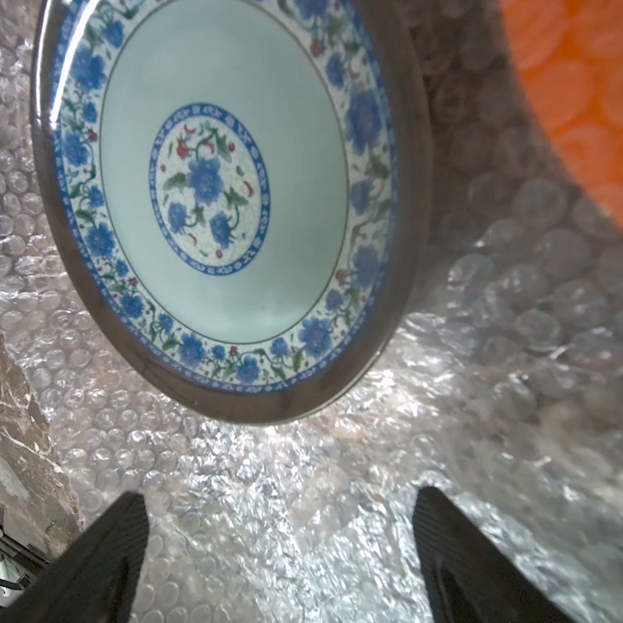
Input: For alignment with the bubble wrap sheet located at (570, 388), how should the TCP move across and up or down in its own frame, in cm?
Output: right by 7.5, up by 3.0
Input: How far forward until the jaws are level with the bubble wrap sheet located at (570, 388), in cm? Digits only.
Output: 1.0
